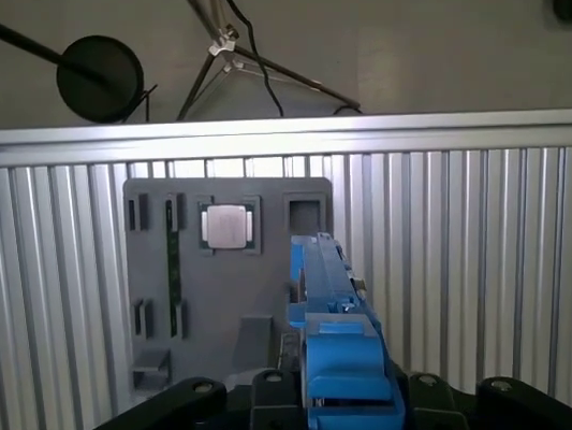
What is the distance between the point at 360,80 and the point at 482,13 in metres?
0.40

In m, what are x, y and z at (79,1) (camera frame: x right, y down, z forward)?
(-0.564, -0.583, 1.156)

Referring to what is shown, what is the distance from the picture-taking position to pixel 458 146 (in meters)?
0.44

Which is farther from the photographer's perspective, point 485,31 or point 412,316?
point 485,31

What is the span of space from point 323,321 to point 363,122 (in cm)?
34.2

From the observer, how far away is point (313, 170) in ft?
1.43

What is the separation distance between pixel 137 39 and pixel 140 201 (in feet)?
3.03

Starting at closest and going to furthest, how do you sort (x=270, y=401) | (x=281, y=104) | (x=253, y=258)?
(x=270, y=401)
(x=253, y=258)
(x=281, y=104)

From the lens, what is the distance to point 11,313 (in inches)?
17.02

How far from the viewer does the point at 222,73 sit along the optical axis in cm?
114.0

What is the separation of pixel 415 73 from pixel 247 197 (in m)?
0.95

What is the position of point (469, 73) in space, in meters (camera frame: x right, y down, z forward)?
(0.521, -0.401, 1.195)

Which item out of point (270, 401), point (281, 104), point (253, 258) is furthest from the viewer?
point (281, 104)

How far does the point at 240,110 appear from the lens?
1.15m

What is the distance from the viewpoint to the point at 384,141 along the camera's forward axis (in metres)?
0.44

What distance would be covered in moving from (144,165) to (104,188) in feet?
0.15

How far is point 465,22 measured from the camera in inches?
46.78

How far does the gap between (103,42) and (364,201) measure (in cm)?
97.2

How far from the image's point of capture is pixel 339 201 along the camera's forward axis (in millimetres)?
438

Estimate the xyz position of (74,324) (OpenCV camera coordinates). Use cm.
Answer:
(-21.7, 11.2, 43.4)

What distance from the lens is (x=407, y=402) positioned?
0.10 meters

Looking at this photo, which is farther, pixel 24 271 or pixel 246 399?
pixel 24 271

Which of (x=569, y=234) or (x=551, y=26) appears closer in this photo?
(x=569, y=234)
